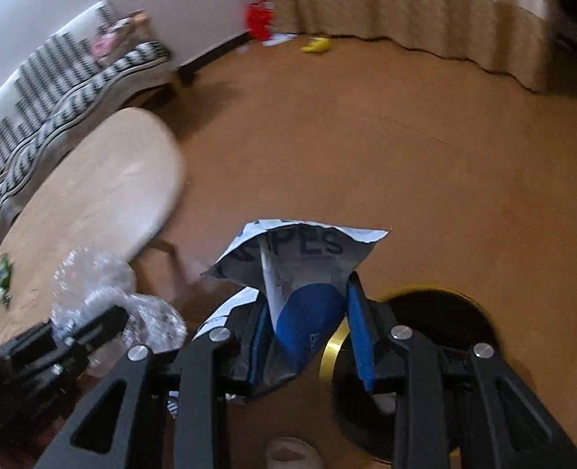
Q1. Compute the depth of point column 333, row 11 in camera coordinates.
A1. 1331 millimetres

Q2. Please give distance of point column 202, row 283 from point column 267, row 132.
A2. 645 millimetres

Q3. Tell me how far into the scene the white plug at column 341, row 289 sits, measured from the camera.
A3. I can't answer that: there isn't a white plug in the photo.

Q4. Estimate the true distance between the wipes packet at column 305, row 281 and point column 421, row 143.
A4. 892 millimetres

